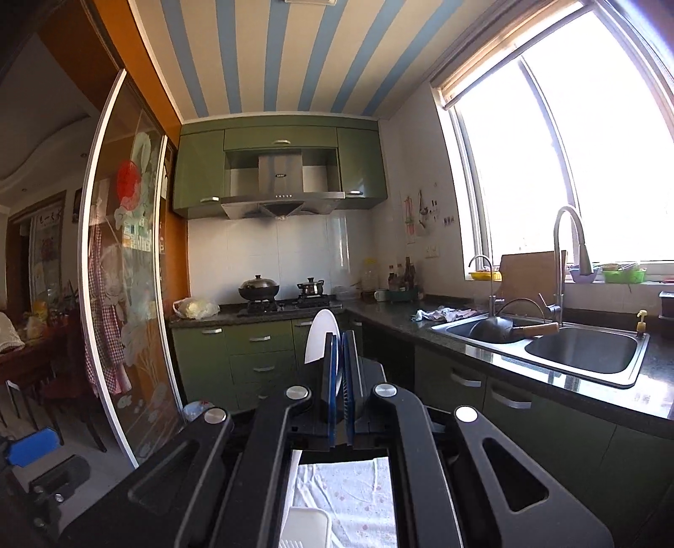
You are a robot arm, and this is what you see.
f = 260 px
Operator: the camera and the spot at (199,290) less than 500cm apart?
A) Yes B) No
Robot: A)
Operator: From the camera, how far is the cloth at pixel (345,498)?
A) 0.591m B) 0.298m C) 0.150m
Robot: B)
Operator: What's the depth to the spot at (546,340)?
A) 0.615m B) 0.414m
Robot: A)
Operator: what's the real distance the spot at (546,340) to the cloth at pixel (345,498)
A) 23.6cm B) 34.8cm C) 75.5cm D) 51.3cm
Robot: C)
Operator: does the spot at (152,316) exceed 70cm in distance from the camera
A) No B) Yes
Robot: B)
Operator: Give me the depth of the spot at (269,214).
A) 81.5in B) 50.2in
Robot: A)
